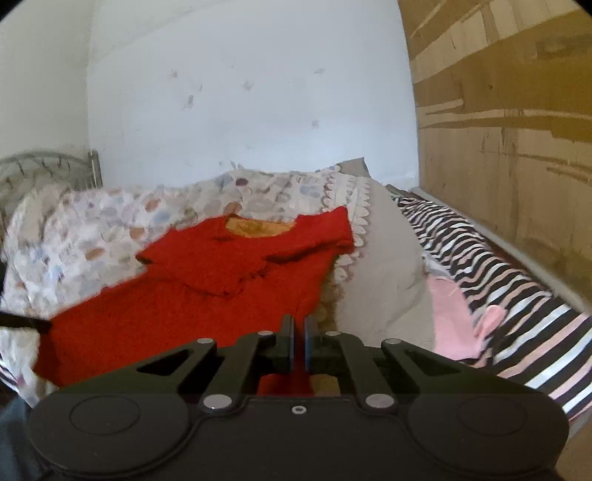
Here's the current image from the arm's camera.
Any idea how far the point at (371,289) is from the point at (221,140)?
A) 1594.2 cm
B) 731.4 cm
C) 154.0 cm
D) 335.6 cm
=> C
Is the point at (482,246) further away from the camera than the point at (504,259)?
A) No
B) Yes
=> B
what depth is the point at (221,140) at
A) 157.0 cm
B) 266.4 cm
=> A
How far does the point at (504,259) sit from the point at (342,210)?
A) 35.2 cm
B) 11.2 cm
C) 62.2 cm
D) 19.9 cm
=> A
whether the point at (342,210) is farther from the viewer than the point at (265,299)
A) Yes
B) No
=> A
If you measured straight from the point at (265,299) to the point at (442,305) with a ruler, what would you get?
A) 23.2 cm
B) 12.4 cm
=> A
